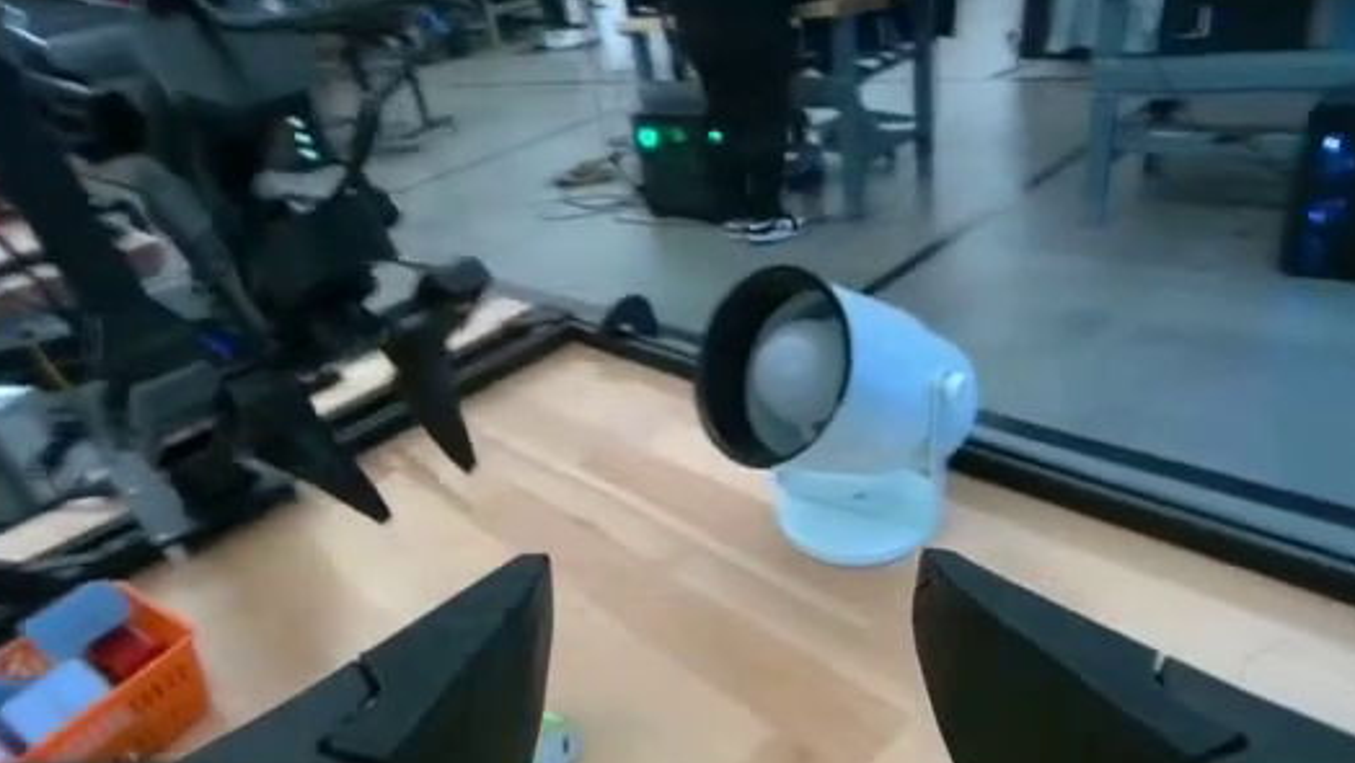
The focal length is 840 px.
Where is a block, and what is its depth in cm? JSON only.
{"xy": [89, 611], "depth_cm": 50.3}
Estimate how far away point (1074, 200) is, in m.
3.295
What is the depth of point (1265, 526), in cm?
46.2
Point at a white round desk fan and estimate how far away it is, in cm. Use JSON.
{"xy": [836, 389], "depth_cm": 44.9}
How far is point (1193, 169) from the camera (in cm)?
321.5
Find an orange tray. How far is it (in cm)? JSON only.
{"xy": [146, 712], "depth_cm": 47.7}
